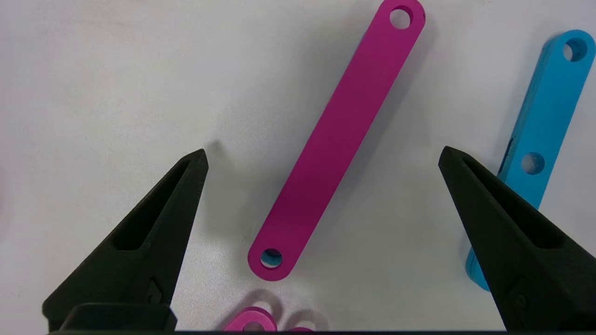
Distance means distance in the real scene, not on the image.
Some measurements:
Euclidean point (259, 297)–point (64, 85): 0.132 meters
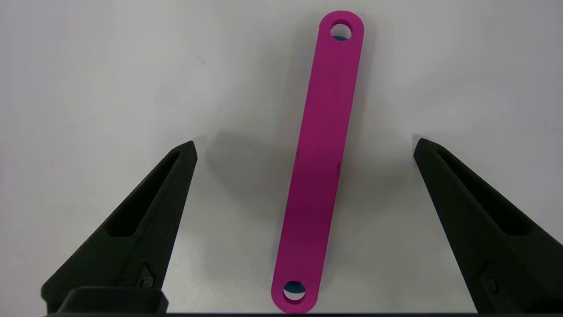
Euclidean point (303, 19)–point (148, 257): 0.127 meters
